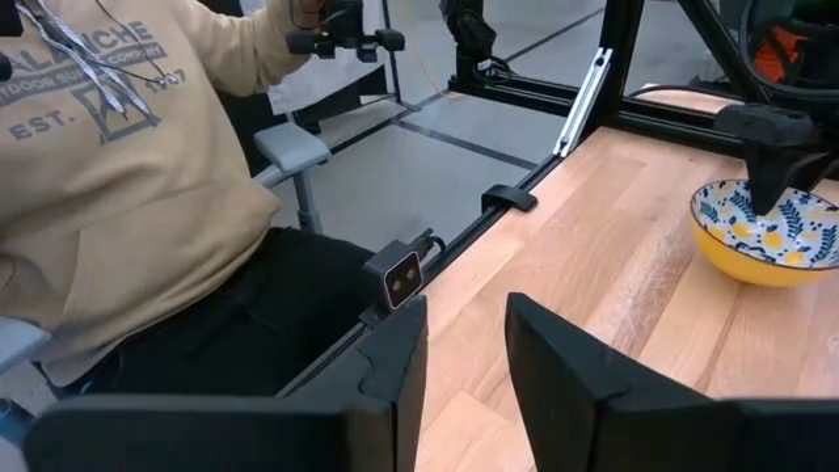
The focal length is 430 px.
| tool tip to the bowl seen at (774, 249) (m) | 0.419 |
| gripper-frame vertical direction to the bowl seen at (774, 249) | down |
